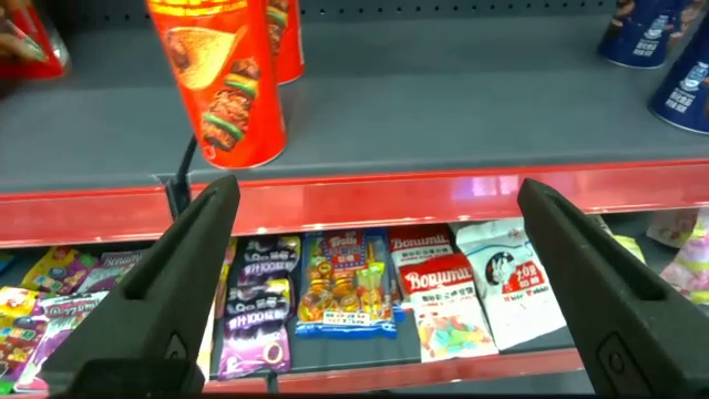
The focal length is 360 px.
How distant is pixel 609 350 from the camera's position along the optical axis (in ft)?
0.266

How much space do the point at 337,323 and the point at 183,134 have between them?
0.388 metres

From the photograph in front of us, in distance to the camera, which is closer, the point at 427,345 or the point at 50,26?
the point at 50,26

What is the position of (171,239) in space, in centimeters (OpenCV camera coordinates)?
(-4.7, 0.9, 9.3)

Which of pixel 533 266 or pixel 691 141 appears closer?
pixel 691 141

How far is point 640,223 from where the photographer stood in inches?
29.36

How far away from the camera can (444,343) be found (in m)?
0.578

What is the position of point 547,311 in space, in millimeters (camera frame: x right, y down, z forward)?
(321, 177, 609)

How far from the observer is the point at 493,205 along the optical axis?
0.276 metres

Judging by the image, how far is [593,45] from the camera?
1.357ft

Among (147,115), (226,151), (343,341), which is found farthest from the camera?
(343,341)

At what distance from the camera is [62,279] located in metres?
0.641

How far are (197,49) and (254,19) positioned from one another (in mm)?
36

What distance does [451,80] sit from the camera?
35.8 cm

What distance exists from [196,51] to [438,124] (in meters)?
0.188

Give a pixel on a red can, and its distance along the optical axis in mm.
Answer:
(222, 78), 216 mm

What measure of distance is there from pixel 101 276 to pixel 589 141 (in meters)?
0.757

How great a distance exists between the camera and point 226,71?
21.4 cm
